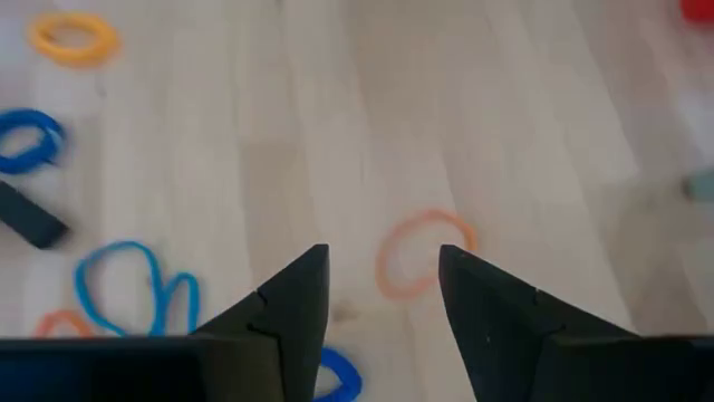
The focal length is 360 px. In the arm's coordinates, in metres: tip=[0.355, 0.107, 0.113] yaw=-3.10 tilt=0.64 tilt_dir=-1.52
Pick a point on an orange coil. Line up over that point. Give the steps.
Orange coil: pixel (395, 292)
Spot straight below the gripper: (373, 284)
Offset right in the image ≈ 0.015 m
Offset up in the image ≈ -0.005 m
Image right, in the arm's axes = (cos(yaw), sin(yaw)) = (cos(-3.10), sin(-3.10)) = (-0.999, -0.042)
Image up, in the arm's axes = (-sin(yaw), cos(yaw)) = (0.042, -0.999)
Move = offset right × image right + offset up × image up = 0.015 × (-0.999, -0.042) + (-0.005) × (0.042, -0.999) = (-0.015, 0.004) m
Goal = tip + move = (0.355, 0.107) + (-0.015, 0.004) = (0.340, 0.111) m
Length of the move = √((-0.015)² + 0.004²) = 0.016 m
Lined up already (within 0.02 m)? 0.016 < 0.02, so yes
